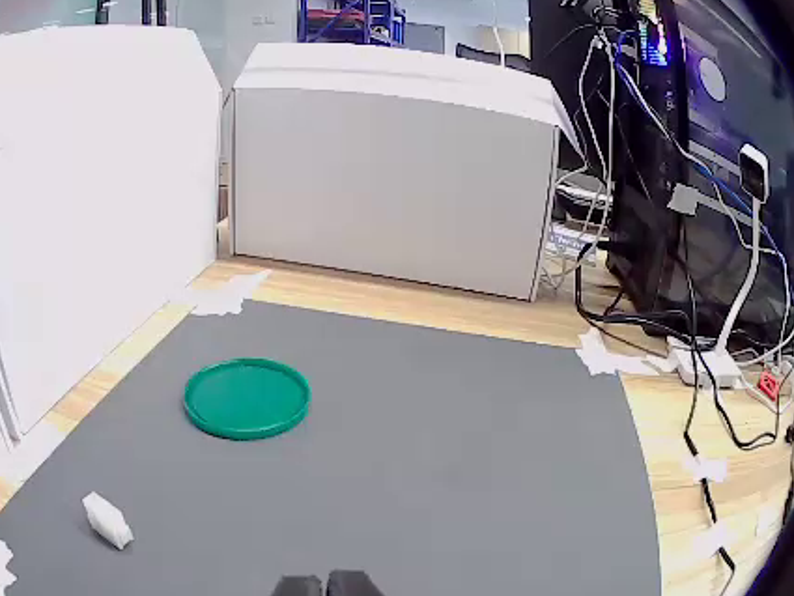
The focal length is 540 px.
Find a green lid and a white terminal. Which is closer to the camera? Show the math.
Green lid: pixel (247, 397), depth: about 35.7 cm
White terminal: pixel (109, 520), depth: about 22.2 cm
Compare the depths: 22.2 < 35.7
Answer: white terminal
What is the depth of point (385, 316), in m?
0.48
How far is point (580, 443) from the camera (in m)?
0.31
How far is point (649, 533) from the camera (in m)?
0.21
